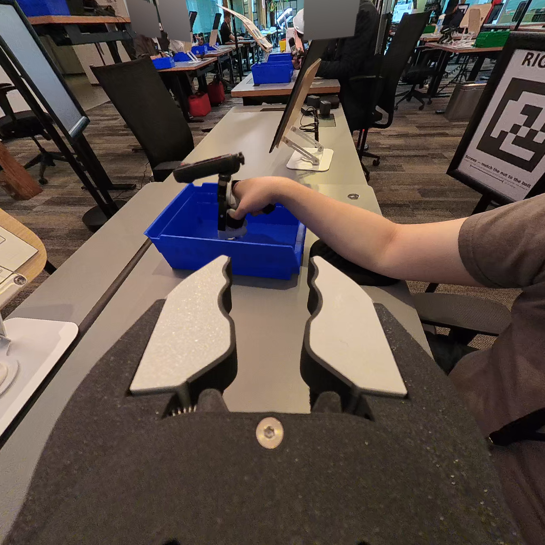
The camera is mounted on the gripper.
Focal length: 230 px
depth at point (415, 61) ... 370 centimetres.
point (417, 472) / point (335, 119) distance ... 161 centimetres.
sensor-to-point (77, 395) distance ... 6 centimetres.
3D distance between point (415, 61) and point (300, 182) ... 478 centimetres.
